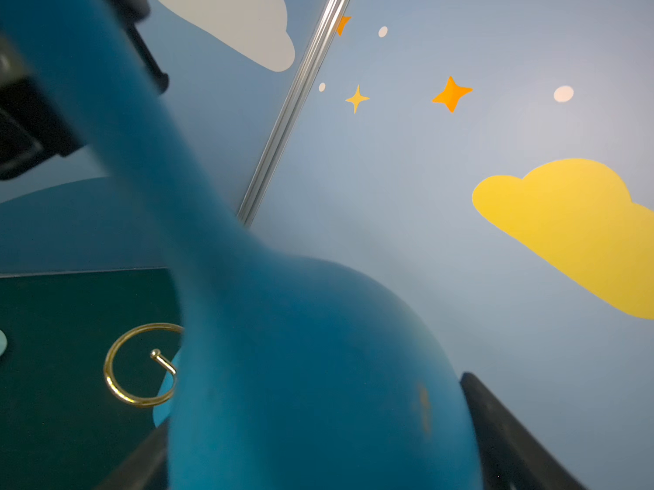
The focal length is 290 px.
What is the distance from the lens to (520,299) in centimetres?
42.3

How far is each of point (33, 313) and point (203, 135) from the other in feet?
1.401

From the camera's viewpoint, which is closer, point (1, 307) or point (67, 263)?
point (1, 307)

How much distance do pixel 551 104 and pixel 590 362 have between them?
32.2 cm

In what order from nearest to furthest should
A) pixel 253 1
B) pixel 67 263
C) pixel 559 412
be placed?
pixel 559 412, pixel 253 1, pixel 67 263

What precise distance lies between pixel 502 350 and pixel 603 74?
0.370 meters

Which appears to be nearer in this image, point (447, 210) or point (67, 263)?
point (447, 210)

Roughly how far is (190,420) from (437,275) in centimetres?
48.4

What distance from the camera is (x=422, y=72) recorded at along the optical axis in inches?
20.22

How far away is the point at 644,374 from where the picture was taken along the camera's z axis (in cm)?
34.5

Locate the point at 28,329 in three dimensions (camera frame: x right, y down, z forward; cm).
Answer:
(-47.6, 12.5, 48.8)

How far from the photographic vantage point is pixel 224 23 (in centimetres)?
55.1

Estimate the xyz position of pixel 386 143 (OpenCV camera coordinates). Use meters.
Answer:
(0.117, -0.188, 0.563)

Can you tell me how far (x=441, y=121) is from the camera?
1.613ft

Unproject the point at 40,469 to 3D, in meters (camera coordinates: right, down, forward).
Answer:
(-0.346, 0.253, 0.382)

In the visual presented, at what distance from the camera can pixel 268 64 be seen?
0.641 m

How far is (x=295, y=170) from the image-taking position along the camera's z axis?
28.78 inches

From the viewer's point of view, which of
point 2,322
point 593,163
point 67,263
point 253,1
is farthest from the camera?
point 67,263

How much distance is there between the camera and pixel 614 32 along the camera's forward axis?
1.138 feet

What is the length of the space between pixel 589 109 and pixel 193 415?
0.516 metres

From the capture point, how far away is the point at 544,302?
405mm

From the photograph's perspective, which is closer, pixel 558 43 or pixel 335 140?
pixel 558 43

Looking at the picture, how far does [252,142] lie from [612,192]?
68.3 centimetres
